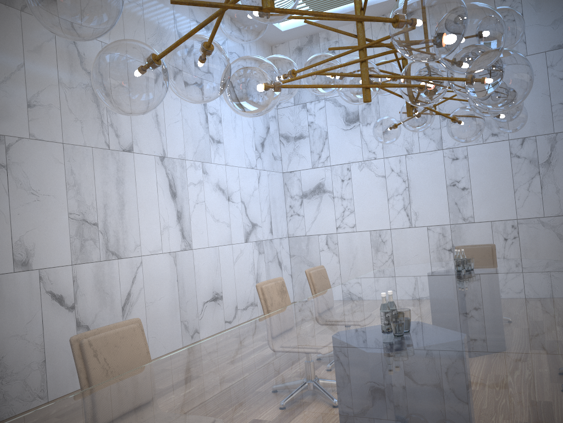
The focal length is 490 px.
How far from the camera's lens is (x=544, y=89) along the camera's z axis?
743cm

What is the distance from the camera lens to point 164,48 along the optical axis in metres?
6.61

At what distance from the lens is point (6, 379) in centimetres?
426

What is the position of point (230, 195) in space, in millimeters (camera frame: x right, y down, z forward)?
(-814, -257, 7723)

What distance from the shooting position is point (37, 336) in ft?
15.0

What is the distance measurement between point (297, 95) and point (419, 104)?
6695 mm

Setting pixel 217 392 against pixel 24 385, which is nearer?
pixel 217 392

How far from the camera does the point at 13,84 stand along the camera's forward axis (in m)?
4.58

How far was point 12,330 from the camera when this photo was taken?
171 inches

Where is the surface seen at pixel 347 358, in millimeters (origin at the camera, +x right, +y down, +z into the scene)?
(293, 654, 2176)

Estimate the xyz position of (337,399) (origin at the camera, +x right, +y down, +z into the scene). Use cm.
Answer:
(19, 65, 168)

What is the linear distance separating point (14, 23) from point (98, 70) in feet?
12.1

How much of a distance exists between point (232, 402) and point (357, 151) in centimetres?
742

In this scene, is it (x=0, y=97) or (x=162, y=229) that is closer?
(x=0, y=97)

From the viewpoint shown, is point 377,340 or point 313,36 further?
point 313,36

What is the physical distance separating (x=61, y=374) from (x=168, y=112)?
349 centimetres

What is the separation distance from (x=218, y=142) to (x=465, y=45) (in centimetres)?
592

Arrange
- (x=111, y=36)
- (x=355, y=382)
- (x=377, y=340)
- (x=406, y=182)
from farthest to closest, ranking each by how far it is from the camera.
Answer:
(x=406, y=182)
(x=111, y=36)
(x=377, y=340)
(x=355, y=382)

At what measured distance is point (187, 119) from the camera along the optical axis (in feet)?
22.7

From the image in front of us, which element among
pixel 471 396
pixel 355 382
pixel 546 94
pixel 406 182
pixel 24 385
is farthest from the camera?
pixel 406 182

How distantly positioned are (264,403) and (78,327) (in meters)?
3.87

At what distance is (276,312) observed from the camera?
3521 millimetres

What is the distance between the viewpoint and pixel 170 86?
6.70 feet
